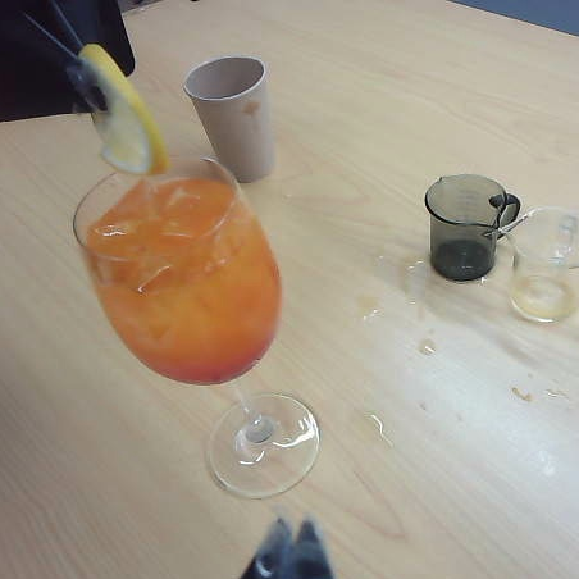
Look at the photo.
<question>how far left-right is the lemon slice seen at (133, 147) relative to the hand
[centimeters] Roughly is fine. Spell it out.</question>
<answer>Eight centimetres left</answer>
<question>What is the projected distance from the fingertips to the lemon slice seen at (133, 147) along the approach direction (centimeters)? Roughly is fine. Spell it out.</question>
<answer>Sixteen centimetres</answer>
